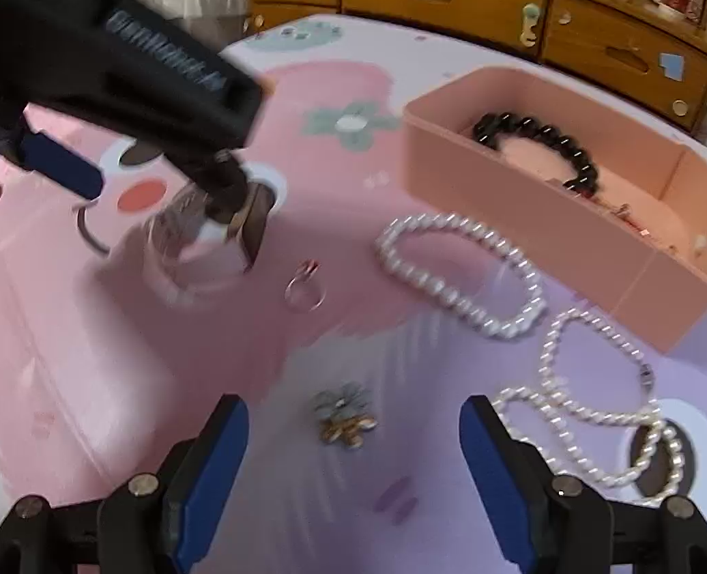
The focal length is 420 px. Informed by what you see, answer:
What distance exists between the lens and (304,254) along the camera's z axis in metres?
0.20

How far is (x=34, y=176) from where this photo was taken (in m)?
0.27

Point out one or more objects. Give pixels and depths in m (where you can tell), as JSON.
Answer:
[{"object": "tray", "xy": [530, 225], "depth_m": 0.180}, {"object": "small flower brooch", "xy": [346, 417], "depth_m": 0.147}, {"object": "watch", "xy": [196, 246]}, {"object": "ring", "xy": [305, 290]}, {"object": "pearl bracelet", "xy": [462, 273]}, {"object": "necklace", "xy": [598, 410]}]

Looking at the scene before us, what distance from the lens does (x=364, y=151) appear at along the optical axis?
0.25m

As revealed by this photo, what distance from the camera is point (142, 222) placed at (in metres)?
0.22

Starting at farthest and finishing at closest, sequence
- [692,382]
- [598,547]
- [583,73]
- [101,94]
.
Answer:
[583,73] → [692,382] → [101,94] → [598,547]

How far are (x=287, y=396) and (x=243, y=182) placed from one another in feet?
0.28

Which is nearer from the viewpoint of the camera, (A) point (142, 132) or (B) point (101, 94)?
(B) point (101, 94)

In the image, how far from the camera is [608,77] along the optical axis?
60.9cm

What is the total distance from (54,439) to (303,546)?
11.5 centimetres

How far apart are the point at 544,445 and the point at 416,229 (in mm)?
120

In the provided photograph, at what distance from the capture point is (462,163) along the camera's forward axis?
0.19 metres

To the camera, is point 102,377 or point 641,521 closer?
point 641,521

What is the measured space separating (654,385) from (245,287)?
7.61 inches

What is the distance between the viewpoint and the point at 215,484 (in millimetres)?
83

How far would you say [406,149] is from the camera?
207 mm

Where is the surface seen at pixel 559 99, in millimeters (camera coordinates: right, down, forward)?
(140, -128, 240)

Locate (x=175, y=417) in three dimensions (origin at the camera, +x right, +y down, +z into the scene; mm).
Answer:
(-69, 50, 147)
